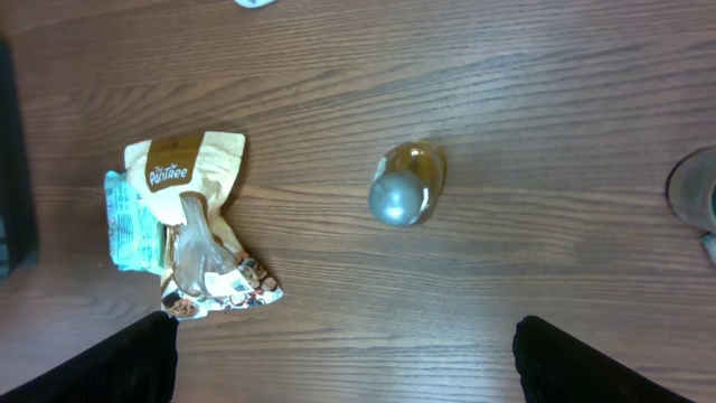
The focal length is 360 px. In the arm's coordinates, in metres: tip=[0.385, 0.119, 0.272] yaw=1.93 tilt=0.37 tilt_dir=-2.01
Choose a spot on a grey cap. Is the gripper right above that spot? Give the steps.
Grey cap: pixel (396, 196)
Spot straight below the gripper: (408, 229)
Error right in the picture ≈ -0.005 m
Error up in the picture ≈ 0.020 m
Picture right, in the arm's axes = (cos(yaw), sin(yaw)) = (cos(1.93), sin(1.93)) = (-0.352, 0.936)
Picture up, in the arm's axes = (-sin(yaw), cos(yaw)) = (-0.936, -0.352)
Move = error right · picture right + error up · picture up = -0.005 · (-0.352, 0.936) + 0.020 · (-0.936, -0.352) = (-0.017, -0.012) m
Target = tip + move = (0.385, 0.119) + (-0.017, -0.012) = (0.368, 0.107) m
Length of the move = √((-0.017)² + (-0.012)²) = 0.021 m
Lined up (within 0.02 m)? 0.021 ≥ 0.02, so no
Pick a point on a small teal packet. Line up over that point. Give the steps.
Small teal packet: pixel (138, 230)
Spot straight below the gripper: (408, 229)
Error right in the picture ≈ -0.342 m
Error up in the picture ≈ -0.061 m
Picture right, in the arm's axes = (cos(yaw), sin(yaw)) = (cos(1.93), sin(1.93)) = (-0.352, 0.936)
Picture up, in the arm's axes = (-sin(yaw), cos(yaw)) = (-0.936, -0.352)
Move = error right · picture right + error up · picture up = -0.342 · (-0.352, 0.936) + (-0.061) · (-0.936, -0.352) = (0.177, -0.299) m
Target = tip + move = (0.385, 0.119) + (0.177, -0.299) = (0.562, -0.180) m
Length of the move = √(0.177² + (-0.299)²) = 0.347 m
Lined up to begin with (within 0.02 m)? 0.347 ≥ 0.02, so no
